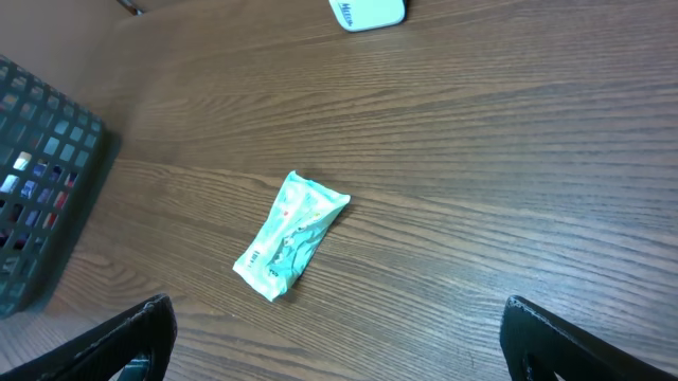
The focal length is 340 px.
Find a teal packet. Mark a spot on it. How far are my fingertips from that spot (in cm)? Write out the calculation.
Where the fingertips would meet: at (335, 314), depth: about 9.5 cm
Teal packet: at (271, 264), depth: about 32.4 cm
Ahead = object depth - fingertip depth = 32.4 - 9.5 = 22.9 cm
Right of the fingertips: about -6.0 cm
Down from the fingertips: about 3.6 cm
Straight-line distance = sqrt(ahead^2 + right^2 + down^2) = sqrt(22.9^2 + (-6.0)^2 + 3.6^2) = 23.9 cm
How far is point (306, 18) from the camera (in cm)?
50.7
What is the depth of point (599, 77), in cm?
28.5
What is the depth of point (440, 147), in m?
0.33
